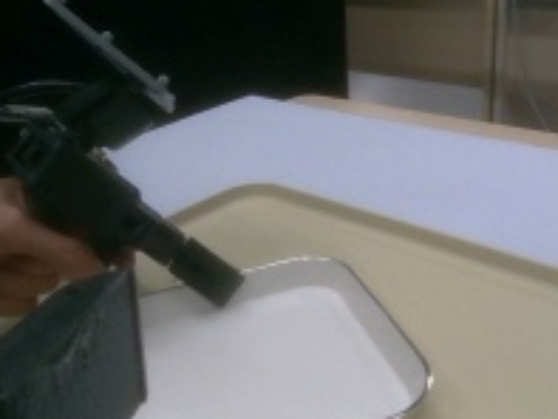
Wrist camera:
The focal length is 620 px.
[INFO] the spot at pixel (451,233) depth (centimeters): 43
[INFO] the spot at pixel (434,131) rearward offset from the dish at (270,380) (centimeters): 30
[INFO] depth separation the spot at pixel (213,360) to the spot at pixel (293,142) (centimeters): 29
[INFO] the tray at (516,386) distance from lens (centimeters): 28
